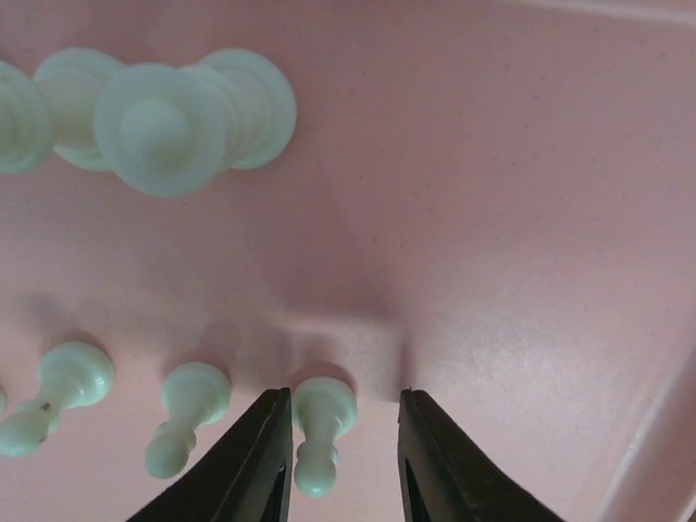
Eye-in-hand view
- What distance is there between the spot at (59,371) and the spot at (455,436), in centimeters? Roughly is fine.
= 8
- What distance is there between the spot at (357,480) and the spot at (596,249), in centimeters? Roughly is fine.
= 8
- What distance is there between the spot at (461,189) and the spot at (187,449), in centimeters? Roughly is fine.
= 7
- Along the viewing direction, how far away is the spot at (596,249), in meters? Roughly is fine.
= 0.08
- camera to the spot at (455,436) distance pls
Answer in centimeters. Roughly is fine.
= 7
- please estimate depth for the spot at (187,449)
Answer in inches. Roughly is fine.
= 3
